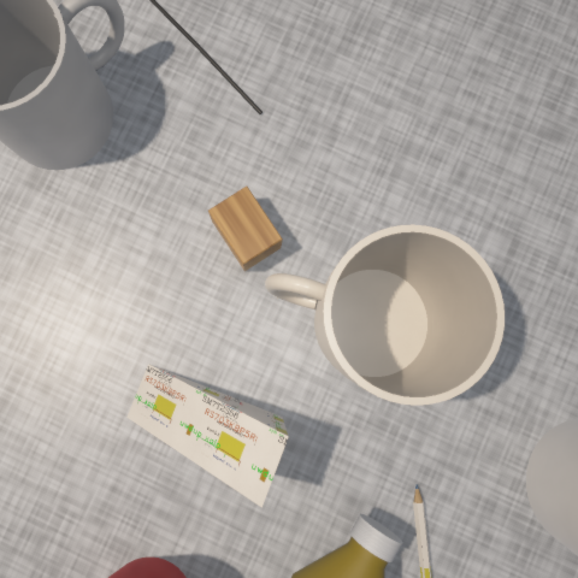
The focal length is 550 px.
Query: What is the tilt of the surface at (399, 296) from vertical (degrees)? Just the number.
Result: 90
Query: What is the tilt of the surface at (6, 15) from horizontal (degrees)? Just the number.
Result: 90
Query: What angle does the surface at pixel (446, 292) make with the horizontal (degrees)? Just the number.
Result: 87
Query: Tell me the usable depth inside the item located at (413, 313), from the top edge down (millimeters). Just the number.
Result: 102
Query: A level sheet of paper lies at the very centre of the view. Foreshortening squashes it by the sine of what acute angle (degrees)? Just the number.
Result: 83
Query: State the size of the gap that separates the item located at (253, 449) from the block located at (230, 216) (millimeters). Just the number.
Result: 86
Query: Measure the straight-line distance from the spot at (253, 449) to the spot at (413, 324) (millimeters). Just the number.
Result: 150
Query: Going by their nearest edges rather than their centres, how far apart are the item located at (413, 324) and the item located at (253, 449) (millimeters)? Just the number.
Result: 46
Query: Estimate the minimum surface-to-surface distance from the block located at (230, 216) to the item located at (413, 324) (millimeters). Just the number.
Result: 22
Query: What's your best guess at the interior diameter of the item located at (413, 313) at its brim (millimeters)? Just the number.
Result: 86
